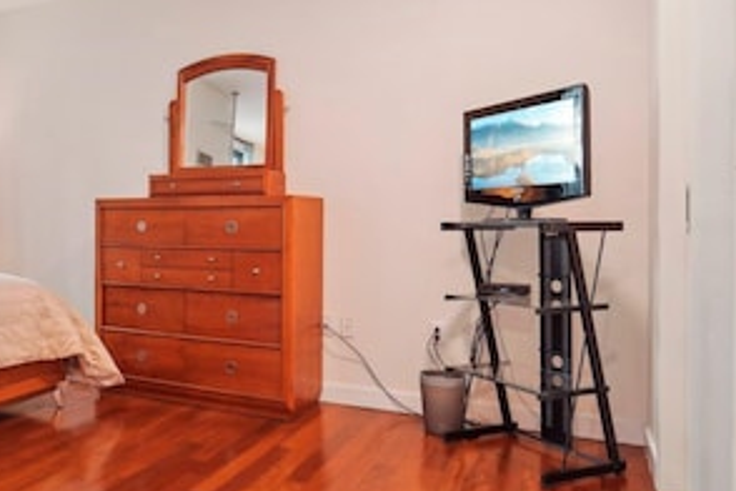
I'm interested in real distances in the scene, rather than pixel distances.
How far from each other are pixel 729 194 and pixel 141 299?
8.93 feet

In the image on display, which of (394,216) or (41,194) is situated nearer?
(394,216)

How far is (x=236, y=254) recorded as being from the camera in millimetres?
3315

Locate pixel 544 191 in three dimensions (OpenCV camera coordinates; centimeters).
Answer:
(65, -22, 296)

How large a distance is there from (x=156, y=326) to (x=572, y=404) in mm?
1947

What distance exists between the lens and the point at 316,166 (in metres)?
3.68

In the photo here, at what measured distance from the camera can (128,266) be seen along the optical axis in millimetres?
3538

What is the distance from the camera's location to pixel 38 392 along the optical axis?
295cm

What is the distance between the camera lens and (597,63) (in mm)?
3329

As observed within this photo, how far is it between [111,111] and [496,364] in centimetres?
268

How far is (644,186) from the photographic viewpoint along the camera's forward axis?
3.27 meters

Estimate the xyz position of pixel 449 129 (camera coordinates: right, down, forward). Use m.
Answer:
(0.35, -0.56, 3.48)

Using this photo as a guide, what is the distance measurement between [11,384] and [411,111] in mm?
2299

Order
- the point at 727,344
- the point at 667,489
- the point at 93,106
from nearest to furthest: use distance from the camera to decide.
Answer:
the point at 727,344 < the point at 667,489 < the point at 93,106

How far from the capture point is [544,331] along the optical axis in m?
3.02

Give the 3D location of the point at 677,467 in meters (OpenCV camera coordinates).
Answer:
(0.99, 0.75, 2.68)

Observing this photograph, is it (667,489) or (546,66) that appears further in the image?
(546,66)

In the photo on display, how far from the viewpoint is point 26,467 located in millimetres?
2377

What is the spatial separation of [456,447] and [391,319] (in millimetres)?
734

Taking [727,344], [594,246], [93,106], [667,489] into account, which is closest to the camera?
[727,344]

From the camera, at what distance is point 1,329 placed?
8.73 ft

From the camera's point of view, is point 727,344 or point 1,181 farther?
point 1,181

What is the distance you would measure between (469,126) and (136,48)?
6.92 feet
